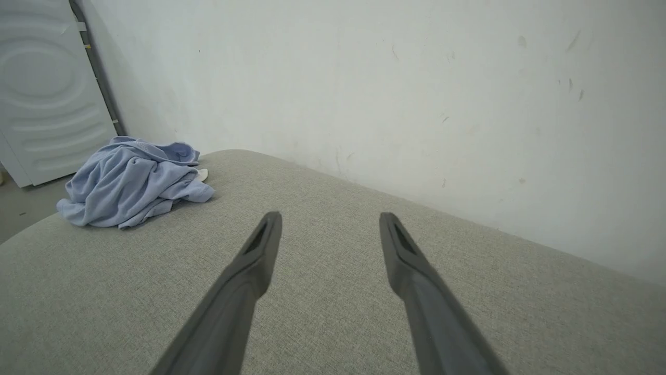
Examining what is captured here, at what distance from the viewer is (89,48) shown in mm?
1219

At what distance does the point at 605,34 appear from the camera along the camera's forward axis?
0.309 metres

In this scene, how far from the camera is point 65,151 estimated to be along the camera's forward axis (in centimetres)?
124.9

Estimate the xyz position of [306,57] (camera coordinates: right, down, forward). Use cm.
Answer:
(-5.7, -29.5, 58.5)

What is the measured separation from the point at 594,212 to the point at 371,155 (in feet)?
1.323

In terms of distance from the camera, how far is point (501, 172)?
1.485ft

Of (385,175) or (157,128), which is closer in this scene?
(385,175)

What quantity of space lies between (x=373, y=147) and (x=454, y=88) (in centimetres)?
20.3

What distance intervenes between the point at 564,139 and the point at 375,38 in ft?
1.173

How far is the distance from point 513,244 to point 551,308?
11.8 cm

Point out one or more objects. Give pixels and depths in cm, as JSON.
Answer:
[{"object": "garment", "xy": [132, 188], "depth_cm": 35.4}]

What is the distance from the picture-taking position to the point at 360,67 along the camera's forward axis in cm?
52.3

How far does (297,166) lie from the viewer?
0.568m

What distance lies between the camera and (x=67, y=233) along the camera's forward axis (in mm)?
358

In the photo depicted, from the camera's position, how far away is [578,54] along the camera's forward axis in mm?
333

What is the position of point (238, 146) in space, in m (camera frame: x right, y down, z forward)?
(-0.321, -0.136, 0.889)

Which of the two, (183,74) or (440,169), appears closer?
(440,169)

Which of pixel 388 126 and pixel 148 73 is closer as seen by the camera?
pixel 388 126
